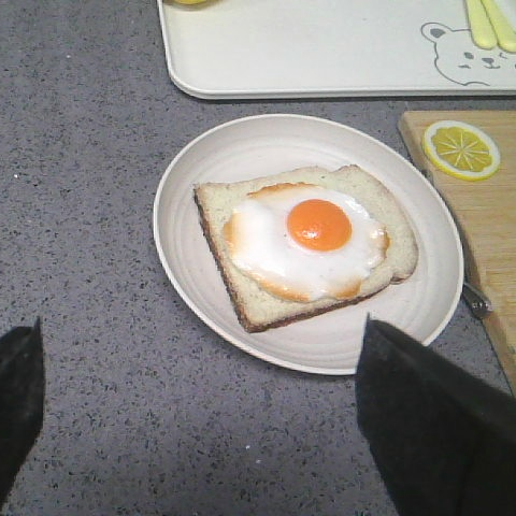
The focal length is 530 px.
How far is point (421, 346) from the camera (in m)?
0.091
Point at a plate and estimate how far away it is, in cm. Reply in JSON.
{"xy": [248, 147], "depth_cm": 39.3}
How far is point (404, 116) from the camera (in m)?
0.429
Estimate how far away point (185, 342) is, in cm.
31.3
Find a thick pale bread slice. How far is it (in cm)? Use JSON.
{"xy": [260, 311], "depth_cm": 30.9}
